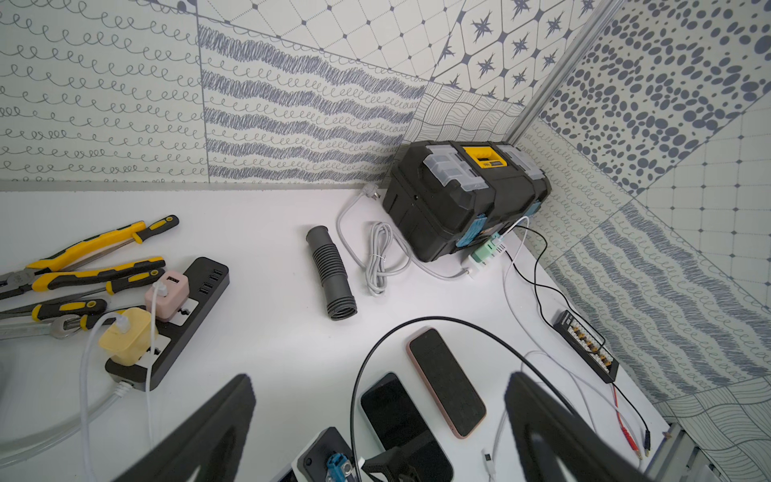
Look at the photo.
**How far is the black power strip located at (196, 291) beyond where the jaws currently end, along the gripper axis (centimetres)? Return JSON.**
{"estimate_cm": 24}

**Is the black power strip located at (196, 291) on the gripper's right or left side? Return JSON.**
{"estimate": "left"}

